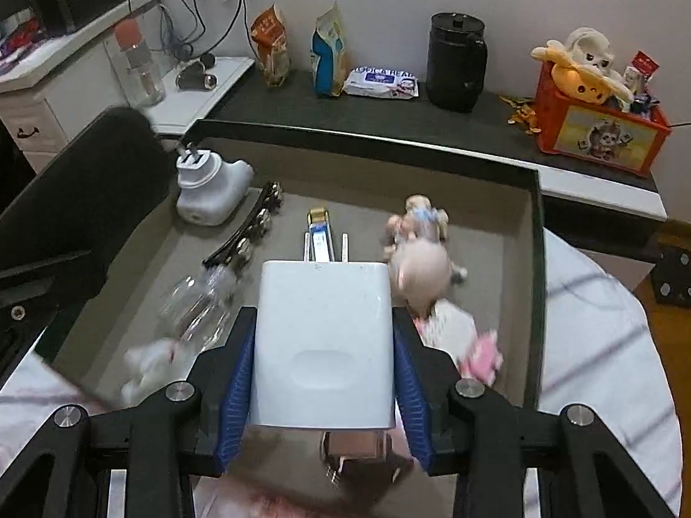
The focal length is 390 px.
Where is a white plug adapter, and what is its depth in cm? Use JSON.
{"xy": [210, 195], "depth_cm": 28.7}
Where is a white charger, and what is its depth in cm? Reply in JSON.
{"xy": [326, 338], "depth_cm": 10.1}
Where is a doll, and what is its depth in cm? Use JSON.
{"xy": [419, 257], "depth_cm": 22.1}
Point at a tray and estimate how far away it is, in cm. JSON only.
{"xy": [533, 269], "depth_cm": 21.1}
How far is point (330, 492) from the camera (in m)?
0.17
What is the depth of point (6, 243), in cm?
9.4
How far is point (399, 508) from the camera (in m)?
0.16
